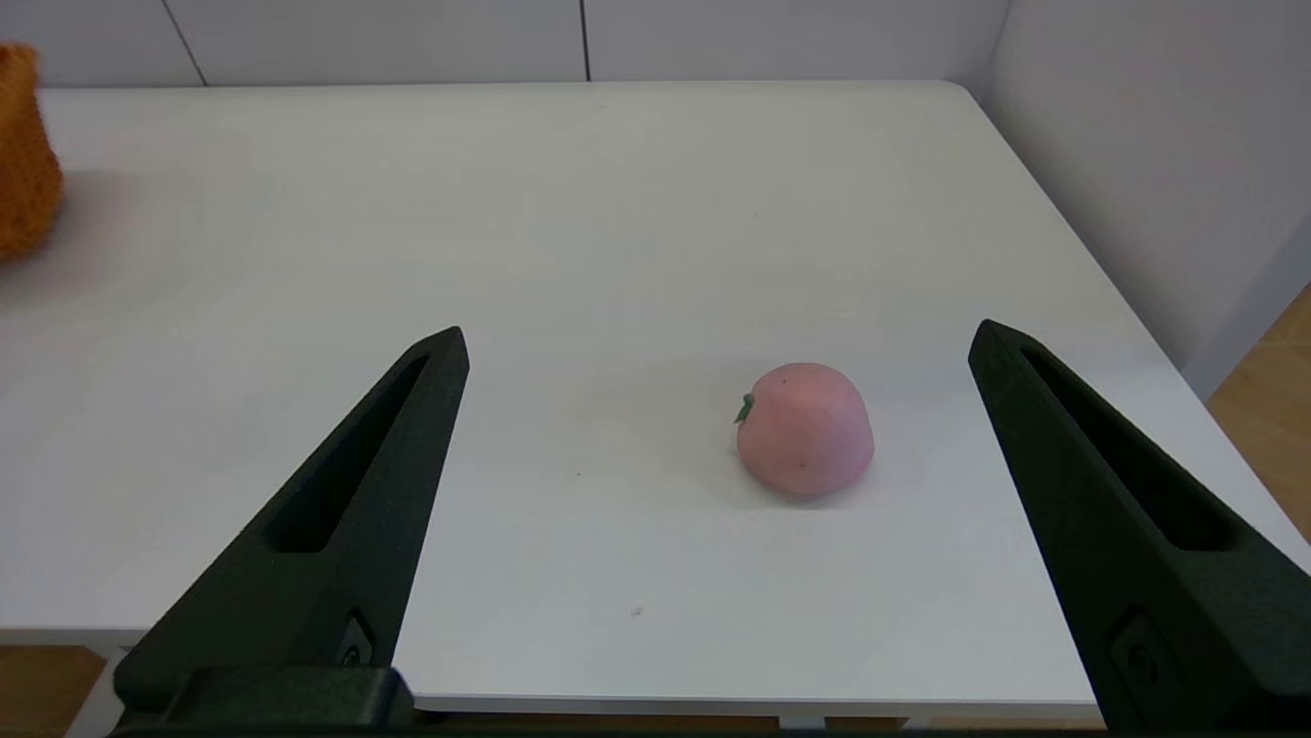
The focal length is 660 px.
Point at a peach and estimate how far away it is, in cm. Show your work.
Position in the image: (807, 428)
Edge pixels: (783, 366), (821, 497)
Span in pixels = sqrt((821 - 783)^2 + (497 - 366)^2) = 136 px
Physical span ≈ 5.8 cm
Depth = focal length * physical span / span in pixels = 660 * 5.8 / 136 = 28.1 cm
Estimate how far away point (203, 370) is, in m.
0.362
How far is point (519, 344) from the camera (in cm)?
37.1
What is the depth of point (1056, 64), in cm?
52.2
